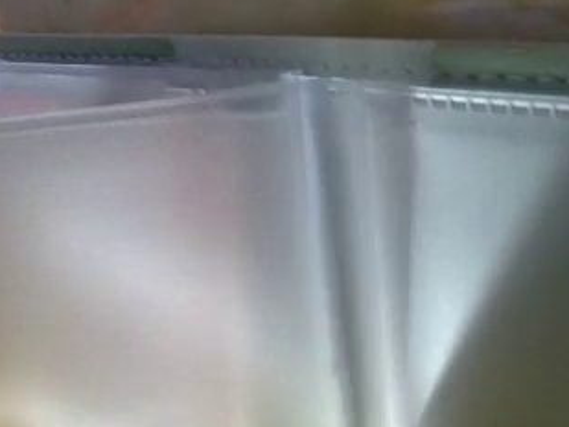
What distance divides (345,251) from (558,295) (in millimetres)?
26

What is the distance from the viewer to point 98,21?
4.67 inches

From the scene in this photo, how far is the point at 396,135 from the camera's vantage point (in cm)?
7.6

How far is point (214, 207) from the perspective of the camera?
0.306 feet

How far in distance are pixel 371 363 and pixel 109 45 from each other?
66 mm

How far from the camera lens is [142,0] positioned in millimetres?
110

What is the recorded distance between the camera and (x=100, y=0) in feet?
0.38

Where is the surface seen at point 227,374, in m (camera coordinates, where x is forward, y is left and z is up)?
(0.100, 0.008, -0.022)

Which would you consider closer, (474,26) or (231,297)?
(474,26)

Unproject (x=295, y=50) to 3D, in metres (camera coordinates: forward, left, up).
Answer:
(0.089, -0.002, 0.020)

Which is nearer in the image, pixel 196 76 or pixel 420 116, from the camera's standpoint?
pixel 420 116

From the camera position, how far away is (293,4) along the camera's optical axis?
9.0 centimetres

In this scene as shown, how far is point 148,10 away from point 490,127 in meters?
0.06

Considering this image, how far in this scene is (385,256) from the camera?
0.08 metres

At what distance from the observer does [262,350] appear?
3.77 inches

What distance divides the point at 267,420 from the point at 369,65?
50mm

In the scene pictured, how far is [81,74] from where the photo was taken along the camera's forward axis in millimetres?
120

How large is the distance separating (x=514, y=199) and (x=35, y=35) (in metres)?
0.10

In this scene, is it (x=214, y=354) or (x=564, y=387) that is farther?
(x=214, y=354)

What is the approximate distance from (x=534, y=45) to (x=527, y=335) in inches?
1.16

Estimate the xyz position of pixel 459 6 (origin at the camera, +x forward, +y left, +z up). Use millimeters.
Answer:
(75, -19, 22)
